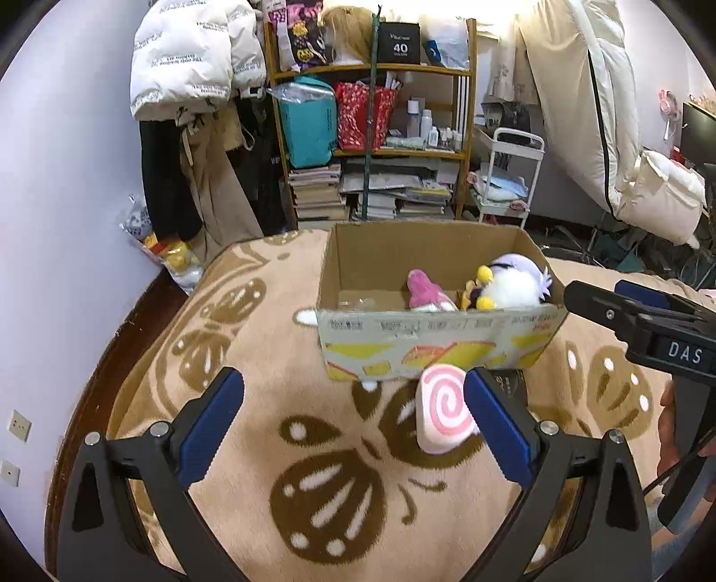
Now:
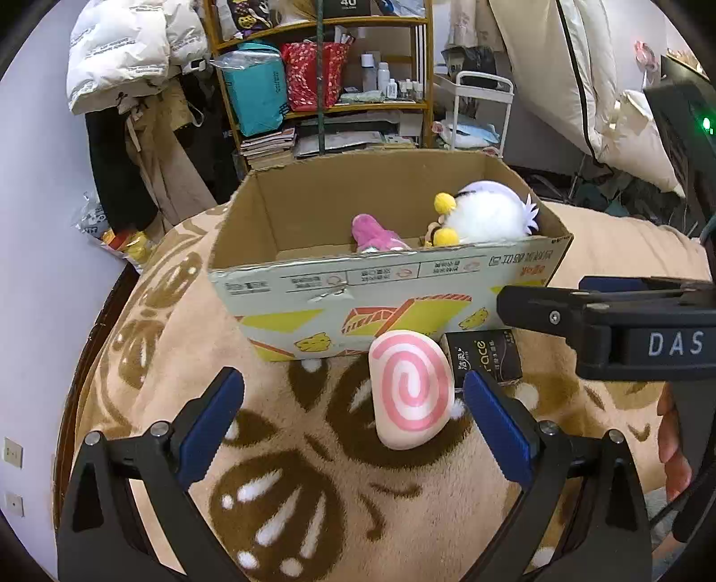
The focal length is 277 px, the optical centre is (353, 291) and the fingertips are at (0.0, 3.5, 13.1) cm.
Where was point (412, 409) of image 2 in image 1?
[449, 420]
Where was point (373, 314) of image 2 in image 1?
[427, 351]
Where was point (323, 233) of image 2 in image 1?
[381, 280]
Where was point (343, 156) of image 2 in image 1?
[407, 222]
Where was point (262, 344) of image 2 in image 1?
[337, 366]
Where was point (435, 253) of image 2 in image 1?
[478, 314]
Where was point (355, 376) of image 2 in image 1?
[402, 396]
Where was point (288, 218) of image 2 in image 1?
[355, 266]
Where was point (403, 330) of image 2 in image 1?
[446, 364]
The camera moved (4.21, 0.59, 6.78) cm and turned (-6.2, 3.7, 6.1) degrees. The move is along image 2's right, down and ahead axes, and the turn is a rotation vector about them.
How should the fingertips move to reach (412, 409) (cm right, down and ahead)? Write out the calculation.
Match in image 1: (449, 420)
Lens distortion: too large to triangulate
Depth by eye ≈ 15.3 cm
Right of the camera ≈ 3.5 cm
Down from the camera ≈ 7.1 cm
From the fingertips = (right, down, depth) - fingertips = (3.5, 7.1, 15.3) - (0.0, 3.5, 13.1) = (3.5, 3.6, 2.2) cm
Would the fingertips close on that exact spot? no
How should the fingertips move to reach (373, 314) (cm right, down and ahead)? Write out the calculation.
Match in image 1: (427, 351)
Lens distortion: too large to triangulate
Depth by eye ≈ 17.9 cm
Right of the camera = (x - centre x) · depth / focal length = (373 - 353) · 17.9 / 277 = 1.3 cm
Down from the camera = (y - centre y) · depth / focal length = (314 - 291) · 17.9 / 277 = 1.5 cm
From the fingertips = (right, down, depth) - fingertips = (1.3, 1.5, 17.9) - (0.0, 3.5, 13.1) = (1.3, -2.0, 4.8) cm
Would the fingertips close on that exact spot? no
